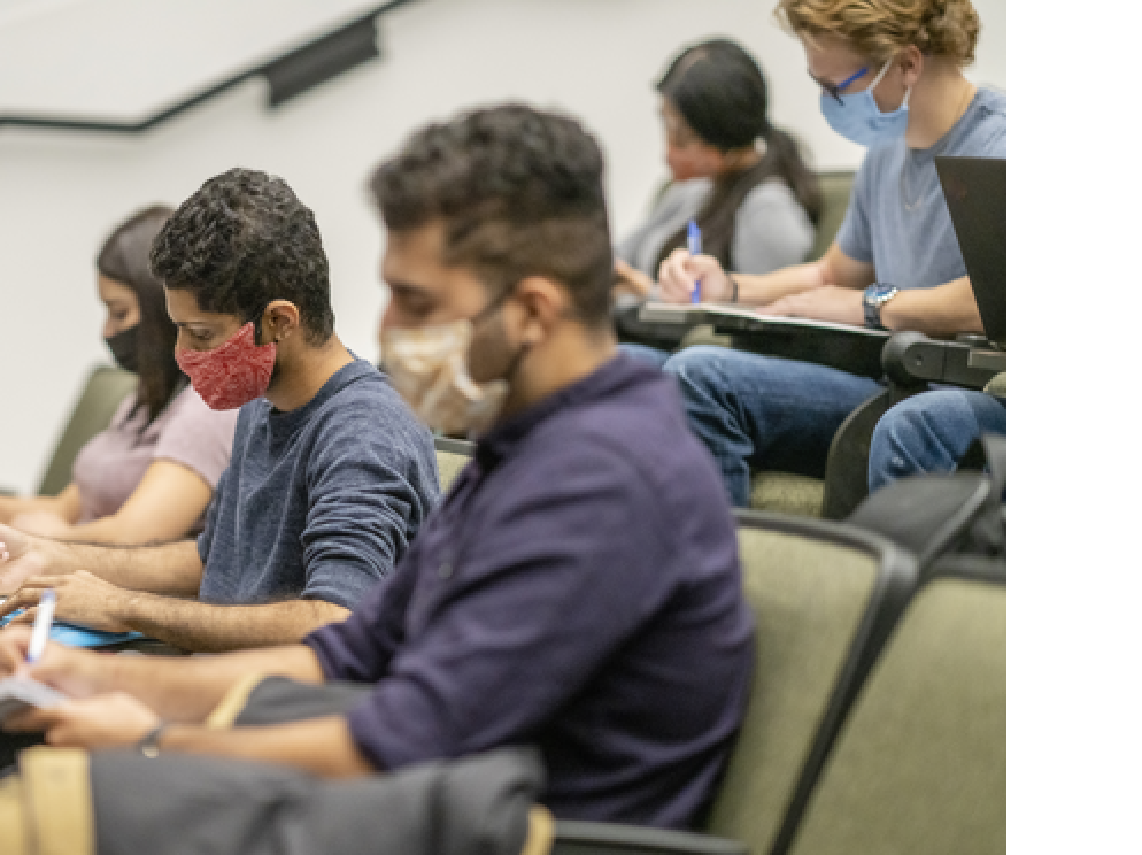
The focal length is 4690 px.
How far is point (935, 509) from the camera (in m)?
5.436
